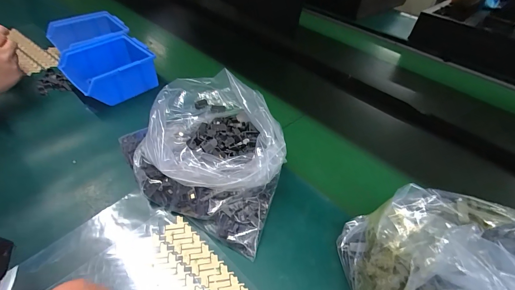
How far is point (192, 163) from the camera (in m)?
0.320
